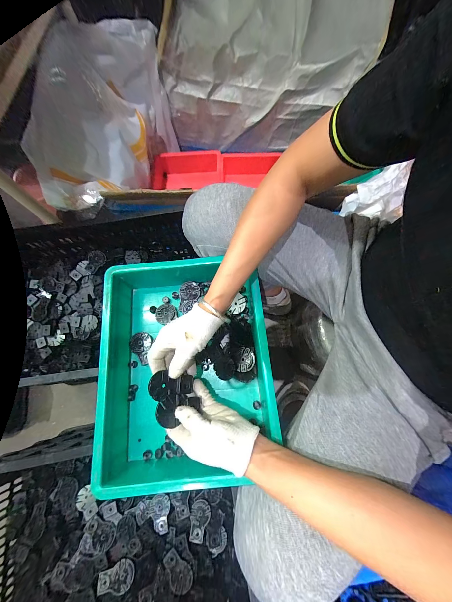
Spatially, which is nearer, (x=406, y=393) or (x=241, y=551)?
(x=241, y=551)

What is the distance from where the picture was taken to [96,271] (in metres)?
0.583

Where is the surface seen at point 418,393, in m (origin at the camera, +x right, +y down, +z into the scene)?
(0.269, 0.129, 0.304)

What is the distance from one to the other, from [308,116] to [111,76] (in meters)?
0.627

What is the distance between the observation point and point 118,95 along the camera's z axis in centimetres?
67.8

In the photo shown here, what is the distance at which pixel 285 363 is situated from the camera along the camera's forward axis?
689 millimetres

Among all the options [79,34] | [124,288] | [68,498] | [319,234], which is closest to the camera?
[319,234]

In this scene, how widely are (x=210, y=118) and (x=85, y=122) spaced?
42.2 cm

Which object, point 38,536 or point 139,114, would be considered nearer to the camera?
point 38,536

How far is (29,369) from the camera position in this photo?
1.788 feet

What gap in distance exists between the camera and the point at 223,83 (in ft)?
2.281

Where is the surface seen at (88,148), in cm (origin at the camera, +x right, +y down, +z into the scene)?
(-36.7, -40.9, 58.3)

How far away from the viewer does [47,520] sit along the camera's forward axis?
1.481 ft

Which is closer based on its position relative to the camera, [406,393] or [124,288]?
[406,393]

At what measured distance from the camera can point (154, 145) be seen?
84.0 cm

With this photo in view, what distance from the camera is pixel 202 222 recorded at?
35.0cm

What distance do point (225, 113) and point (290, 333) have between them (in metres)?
0.792

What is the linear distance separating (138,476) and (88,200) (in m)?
0.649

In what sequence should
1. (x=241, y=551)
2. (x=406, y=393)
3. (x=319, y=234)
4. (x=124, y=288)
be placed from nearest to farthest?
(x=241, y=551) → (x=406, y=393) → (x=319, y=234) → (x=124, y=288)

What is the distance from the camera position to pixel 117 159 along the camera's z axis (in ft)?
2.075

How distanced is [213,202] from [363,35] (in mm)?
744

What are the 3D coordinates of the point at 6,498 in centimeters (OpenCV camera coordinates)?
(-47.1, 42.4, 46.8)

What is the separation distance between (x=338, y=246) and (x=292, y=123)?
0.651m
